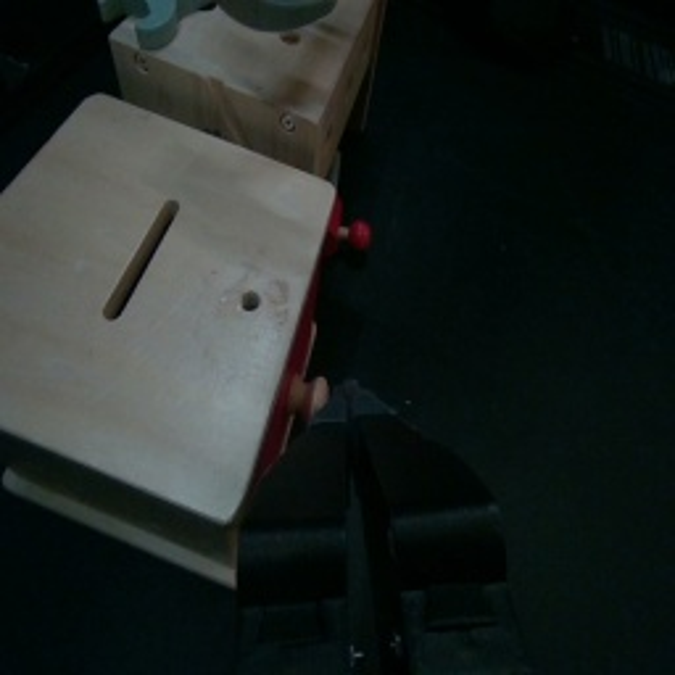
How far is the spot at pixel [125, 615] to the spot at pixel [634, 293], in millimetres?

Close to 401 millimetres.

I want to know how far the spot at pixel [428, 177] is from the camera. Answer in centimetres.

It's about 37 centimetres away.

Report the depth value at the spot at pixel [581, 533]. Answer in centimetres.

Its depth is about 25 centimetres.

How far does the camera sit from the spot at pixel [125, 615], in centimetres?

20 centimetres or so.

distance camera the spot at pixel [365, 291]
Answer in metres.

About 0.30 metres from the camera.

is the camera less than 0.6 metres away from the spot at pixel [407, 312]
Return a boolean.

True

